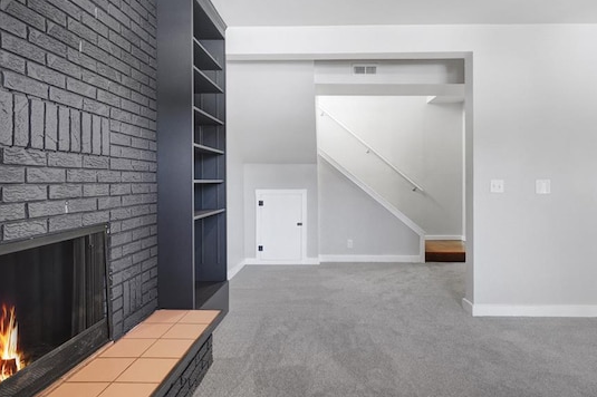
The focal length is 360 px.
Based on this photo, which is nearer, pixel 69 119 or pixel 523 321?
pixel 69 119

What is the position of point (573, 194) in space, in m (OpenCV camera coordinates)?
(2.40, -0.04, 3.09)

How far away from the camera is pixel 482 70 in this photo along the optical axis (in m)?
3.10

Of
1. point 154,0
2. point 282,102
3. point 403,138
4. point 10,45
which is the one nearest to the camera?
point 10,45

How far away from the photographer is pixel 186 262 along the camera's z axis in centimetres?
233

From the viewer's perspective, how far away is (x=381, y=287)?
4054 millimetres

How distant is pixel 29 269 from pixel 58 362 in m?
0.41

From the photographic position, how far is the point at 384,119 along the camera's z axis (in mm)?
6368

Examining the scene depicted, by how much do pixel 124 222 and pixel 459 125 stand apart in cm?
594

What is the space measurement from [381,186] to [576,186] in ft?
11.3

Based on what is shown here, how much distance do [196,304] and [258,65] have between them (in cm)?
247

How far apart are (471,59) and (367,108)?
3.29 meters

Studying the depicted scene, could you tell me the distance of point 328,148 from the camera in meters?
6.19

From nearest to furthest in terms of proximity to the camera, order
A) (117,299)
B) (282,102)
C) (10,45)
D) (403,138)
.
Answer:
1. (10,45)
2. (117,299)
3. (282,102)
4. (403,138)

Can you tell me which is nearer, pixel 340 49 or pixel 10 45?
pixel 10 45

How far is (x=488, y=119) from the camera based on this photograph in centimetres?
311

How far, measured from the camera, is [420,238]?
5.24m

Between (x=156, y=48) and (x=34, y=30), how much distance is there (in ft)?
3.38

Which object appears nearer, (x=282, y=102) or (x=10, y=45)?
(x=10, y=45)

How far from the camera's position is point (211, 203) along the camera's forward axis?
10.1 ft

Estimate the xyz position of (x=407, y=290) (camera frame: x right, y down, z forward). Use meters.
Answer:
(1.18, 0.99, 3.91)

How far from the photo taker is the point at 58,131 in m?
1.46

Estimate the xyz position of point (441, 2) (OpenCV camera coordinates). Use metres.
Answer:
(1.08, -1.48, 2.66)
